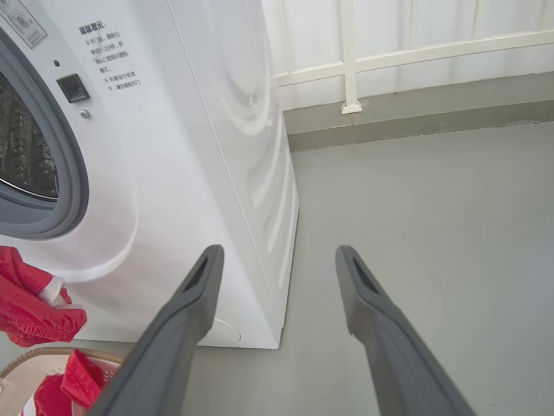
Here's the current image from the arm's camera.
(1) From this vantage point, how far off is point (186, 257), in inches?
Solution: 13.5 in
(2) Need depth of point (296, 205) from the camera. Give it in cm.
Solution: 74.2 cm
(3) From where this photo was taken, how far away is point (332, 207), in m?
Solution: 0.786 m
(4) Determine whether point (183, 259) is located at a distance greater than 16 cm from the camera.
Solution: yes
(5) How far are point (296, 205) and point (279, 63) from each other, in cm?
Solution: 57.2 cm
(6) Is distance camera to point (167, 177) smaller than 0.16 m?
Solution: no
